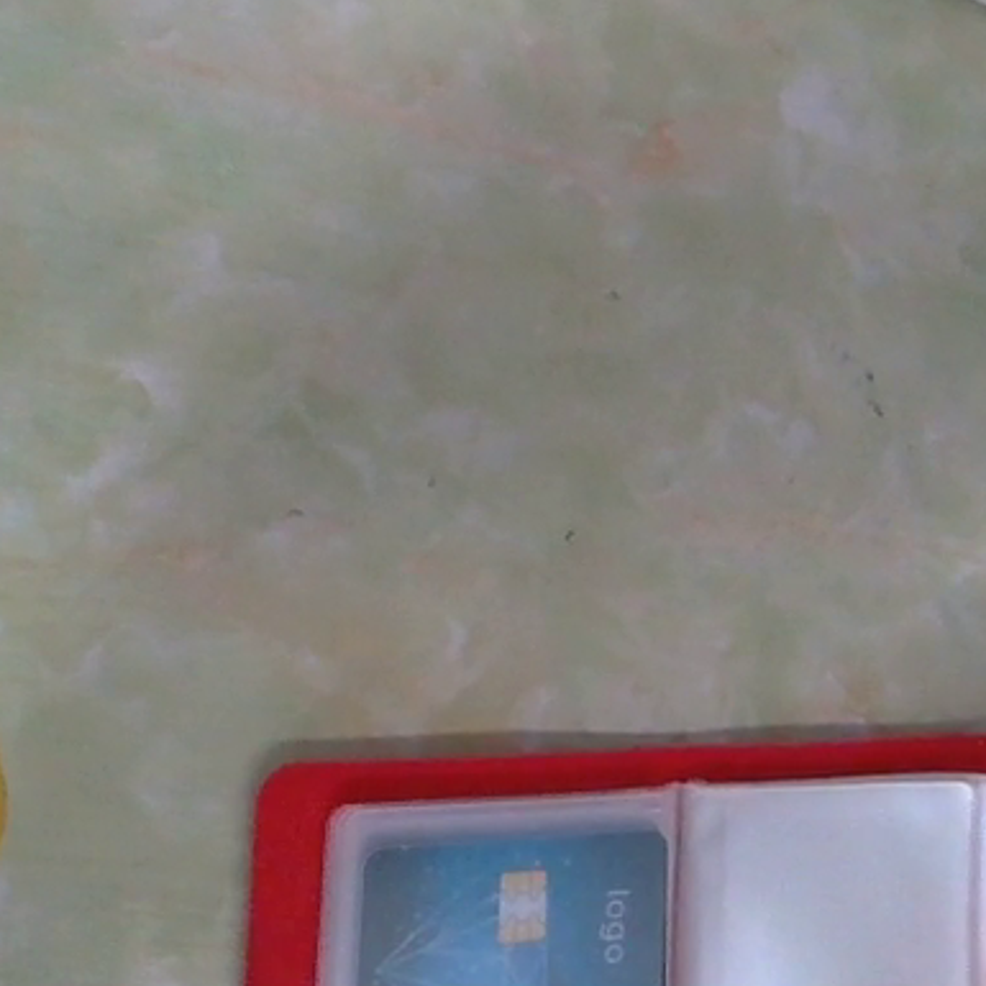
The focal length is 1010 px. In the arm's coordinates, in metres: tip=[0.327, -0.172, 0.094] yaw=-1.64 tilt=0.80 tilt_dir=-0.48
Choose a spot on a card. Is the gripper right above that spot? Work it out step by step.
Card: at (469, 920)
Spot straight below the gripper: (314, 656)
Offset right in the picture ≈ 0.025 m
Offset up in the picture ≈ -0.040 m
Picture right, in the arm's axes = (cos(yaw), sin(yaw)) = (cos(-1.64), sin(-1.64)) = (-0.069, -0.998)
Picture up, in the arm's axes = (-sin(yaw), cos(yaw)) = (0.998, -0.069)
Move = offset right × picture right + offset up × picture up = 0.025 × (-0.069, -0.998) + (-0.040) × (0.998, -0.069) = (-0.042, -0.022) m
Goal = tip + move = (0.327, -0.172) + (-0.042, -0.022) = (0.285, -0.194) m
Length of the move = √((-0.042)² + (-0.022)²) = 0.047 m
Lined up (within 0.02 m)? 0.047 ≥ 0.02, so no
